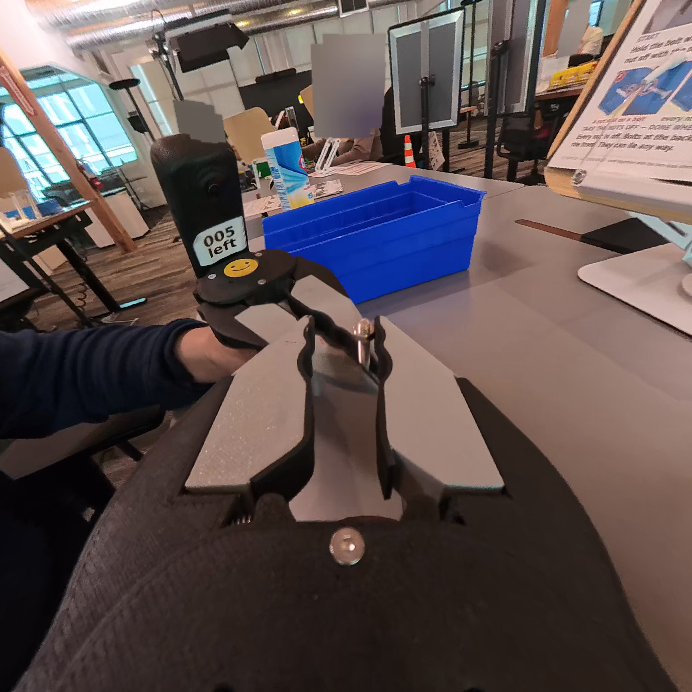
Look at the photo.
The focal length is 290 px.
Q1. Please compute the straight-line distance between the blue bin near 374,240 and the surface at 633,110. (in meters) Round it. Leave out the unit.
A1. 0.25

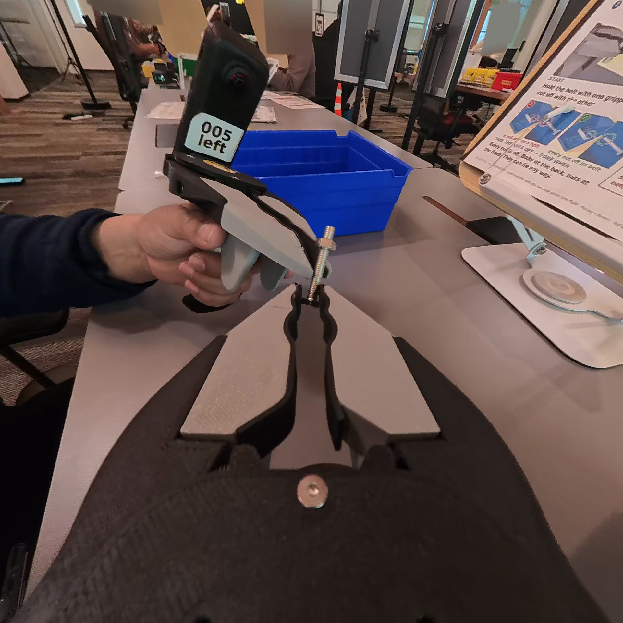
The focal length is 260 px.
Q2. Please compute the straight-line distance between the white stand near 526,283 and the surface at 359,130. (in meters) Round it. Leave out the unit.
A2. 0.84

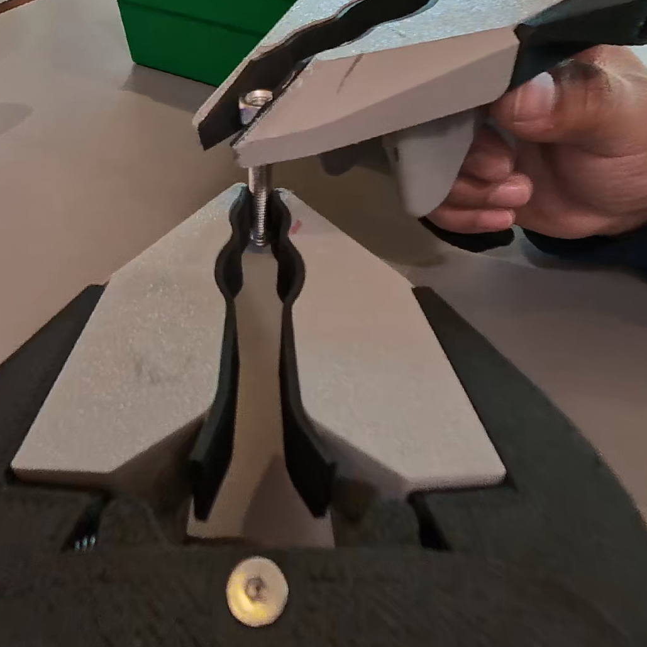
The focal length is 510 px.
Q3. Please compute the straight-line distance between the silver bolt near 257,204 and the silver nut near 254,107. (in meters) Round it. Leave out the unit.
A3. 0.03

